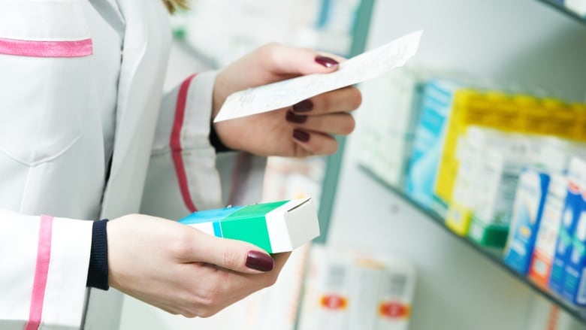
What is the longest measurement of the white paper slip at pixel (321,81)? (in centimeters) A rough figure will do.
around 15 cm
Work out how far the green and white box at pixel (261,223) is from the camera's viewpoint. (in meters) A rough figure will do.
Looks like 0.69 m.
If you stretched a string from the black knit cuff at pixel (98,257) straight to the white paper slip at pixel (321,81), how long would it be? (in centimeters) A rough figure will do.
About 21 cm.
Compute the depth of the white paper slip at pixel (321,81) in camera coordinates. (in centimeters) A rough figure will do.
Approximately 80 cm.
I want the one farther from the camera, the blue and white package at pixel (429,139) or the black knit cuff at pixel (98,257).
The blue and white package is the farther one.
